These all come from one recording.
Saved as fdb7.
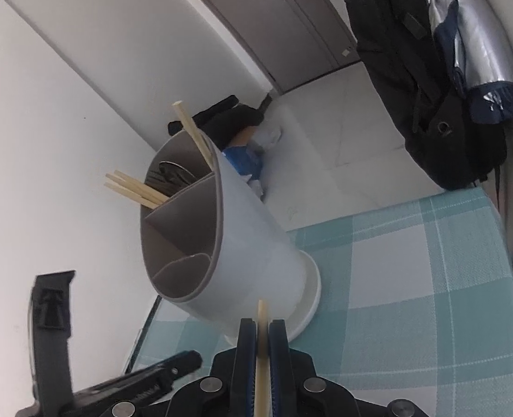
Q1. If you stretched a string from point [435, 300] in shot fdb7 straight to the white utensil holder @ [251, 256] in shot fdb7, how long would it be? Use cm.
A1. approx. 14.2 centimetres

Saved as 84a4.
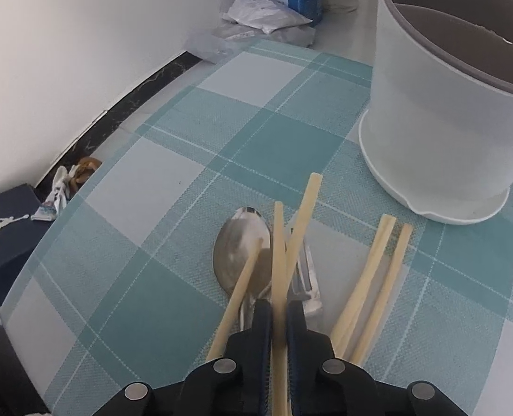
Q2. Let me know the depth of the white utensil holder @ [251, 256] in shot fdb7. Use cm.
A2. approx. 19.4 centimetres

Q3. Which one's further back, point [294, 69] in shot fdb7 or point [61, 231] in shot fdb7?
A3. point [294, 69] in shot fdb7

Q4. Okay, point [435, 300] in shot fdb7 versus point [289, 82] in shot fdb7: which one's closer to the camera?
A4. point [435, 300] in shot fdb7

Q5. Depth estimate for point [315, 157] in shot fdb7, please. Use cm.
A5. approx. 132.4 centimetres

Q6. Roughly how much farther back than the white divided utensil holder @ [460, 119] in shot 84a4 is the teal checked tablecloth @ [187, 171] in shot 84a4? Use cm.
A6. approx. 10.7 centimetres

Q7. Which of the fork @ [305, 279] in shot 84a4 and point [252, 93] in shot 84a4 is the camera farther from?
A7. point [252, 93] in shot 84a4

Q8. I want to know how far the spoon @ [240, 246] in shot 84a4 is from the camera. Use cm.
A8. approx. 15.4 centimetres

